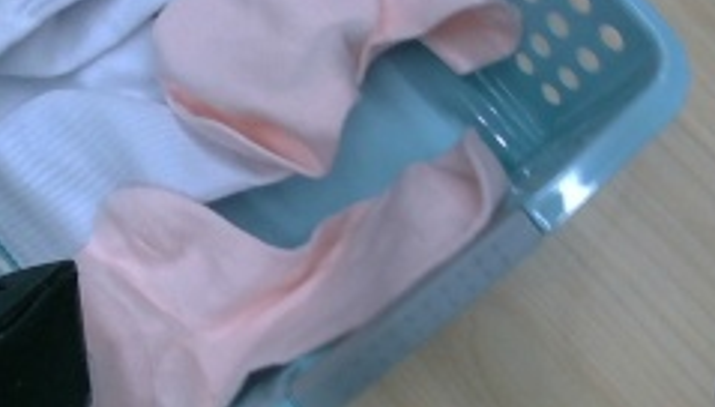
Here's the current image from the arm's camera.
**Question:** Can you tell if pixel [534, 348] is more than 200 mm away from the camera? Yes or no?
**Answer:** yes

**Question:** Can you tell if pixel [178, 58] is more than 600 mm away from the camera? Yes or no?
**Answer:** no

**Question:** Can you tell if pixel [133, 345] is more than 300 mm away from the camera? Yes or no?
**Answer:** no

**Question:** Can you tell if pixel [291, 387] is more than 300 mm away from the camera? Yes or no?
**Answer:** no

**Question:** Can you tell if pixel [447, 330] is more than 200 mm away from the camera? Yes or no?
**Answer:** yes

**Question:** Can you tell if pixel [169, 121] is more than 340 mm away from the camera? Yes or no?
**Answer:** no

